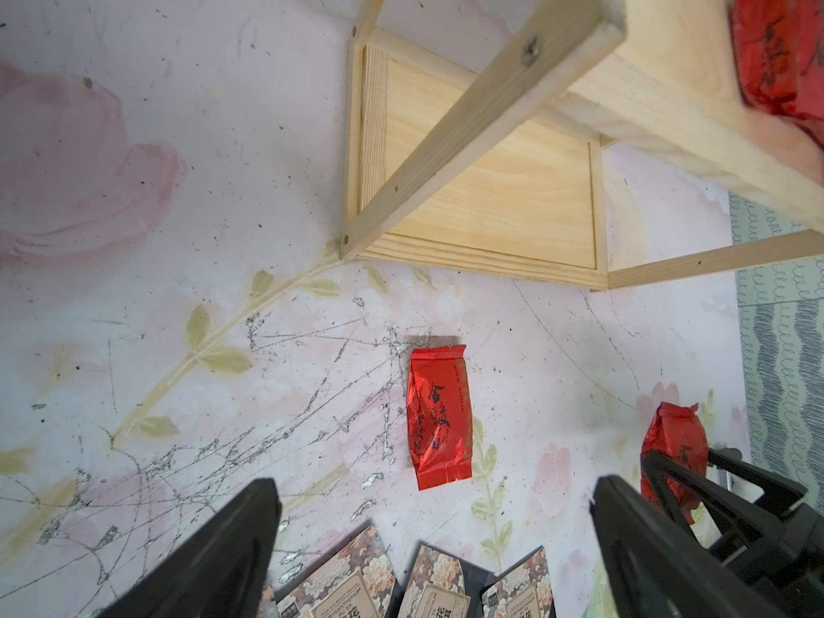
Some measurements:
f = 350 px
Find the left/right offset of the red foil sachet located at (677, 436) relative to the tips of the gripper. Use cm. Roughly is fine. Positive means right.
+19
The distance from the gripper fingertips to the red tea bag located at (440, 417) is what? Use cm. Roughly is fine.
18
How far ahead, along the approach direction, is the red foil sachet located at (677, 436) from the gripper fingers? Use cm. Roughly is fine.
13
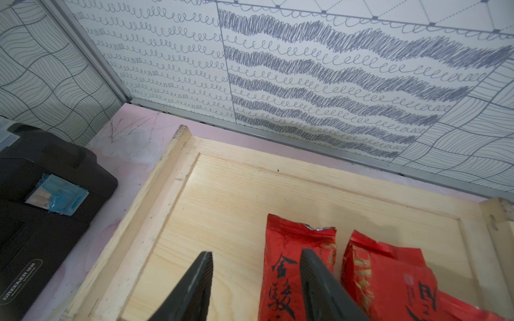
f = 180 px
Find the left/right offset of the red sachet located at (388, 279) relative to the tips of the gripper. Use cm. Roughly is fine. Positive means right.
+9
How far ahead, along the approach direction, is the red sachet located at (388, 279) from the gripper fingers? Use cm. Roughly is fine.
1
